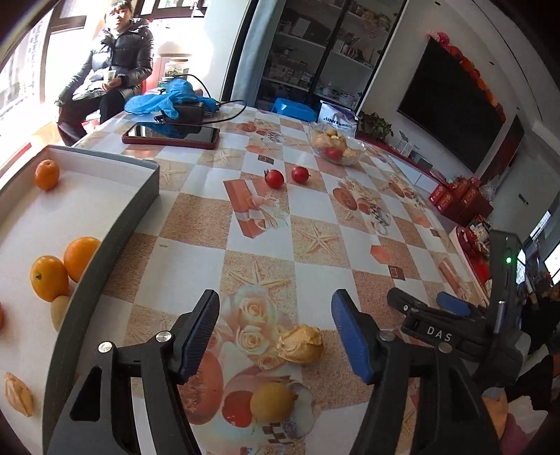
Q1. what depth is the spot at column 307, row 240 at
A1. About 22.2 centimeters.

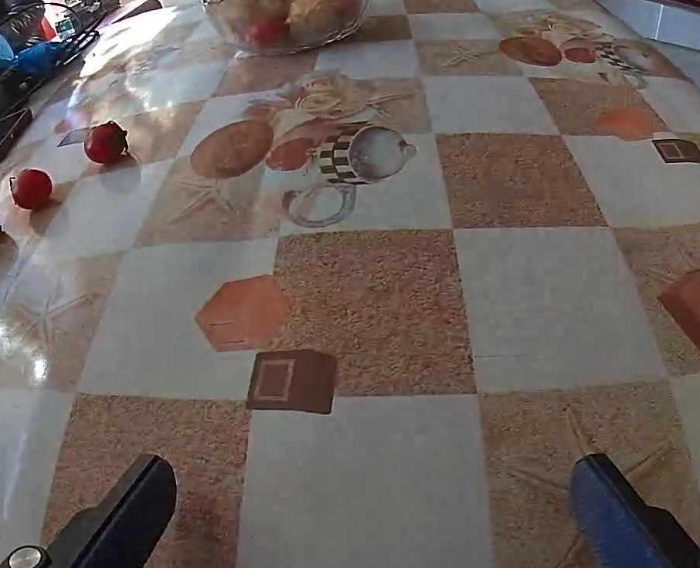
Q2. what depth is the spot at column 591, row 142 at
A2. About 19.6 centimeters.

